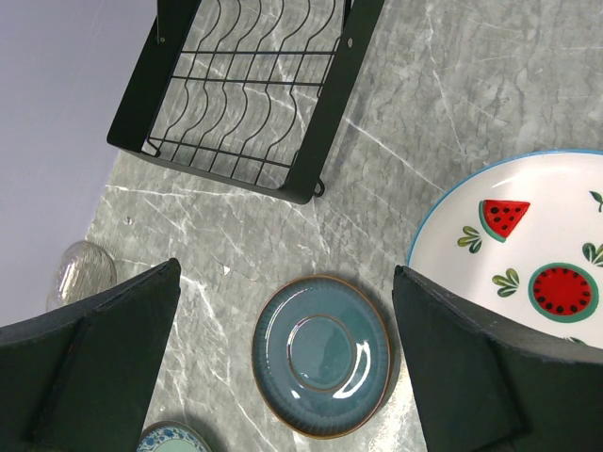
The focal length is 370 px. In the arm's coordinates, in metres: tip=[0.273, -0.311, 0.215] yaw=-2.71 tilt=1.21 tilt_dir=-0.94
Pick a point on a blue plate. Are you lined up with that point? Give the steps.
Blue plate: pixel (321, 346)
Spot straight below the gripper: (405, 307)
Error right in the image ≈ -0.079 m
Error up in the image ≈ -0.033 m
Image right, in the arm's axes = (cos(yaw), sin(yaw)) = (cos(-2.71), sin(-2.71)) = (-0.908, -0.418)
Image up, in the arm's axes = (-sin(yaw), cos(yaw)) = (0.418, -0.908)
Move = error right × image right + error up × image up = -0.079 × (-0.908, -0.418) + (-0.033) × (0.418, -0.908) = (0.058, 0.063) m
New position = tip + move = (0.273, -0.311) + (0.058, 0.063) = (0.331, -0.248) m
Length of the move = √(0.058² + 0.063²) = 0.086 m
Lined up (within 0.02 m)? 0.086 ≥ 0.02, so no
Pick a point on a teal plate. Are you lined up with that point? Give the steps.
Teal plate: pixel (164, 437)
Spot straight below the gripper: (405, 307)
Error right in the image ≈ -0.270 m
Error up in the image ≈ -0.134 m
Image right, in the arm's axes = (cos(yaw), sin(yaw)) = (cos(-2.71), sin(-2.71)) = (-0.908, -0.418)
Image up, in the arm's axes = (-sin(yaw), cos(yaw)) = (0.418, -0.908)
Move = error right × image right + error up × image up = -0.270 × (-0.908, -0.418) + (-0.134) × (0.418, -0.908) = (0.189, 0.235) m
New position = tip + move = (0.273, -0.311) + (0.189, 0.235) = (0.462, -0.076) m
Length of the move = √(0.189² + 0.235²) = 0.302 m
Lined up (within 0.02 m)? 0.302 ≥ 0.02, so no
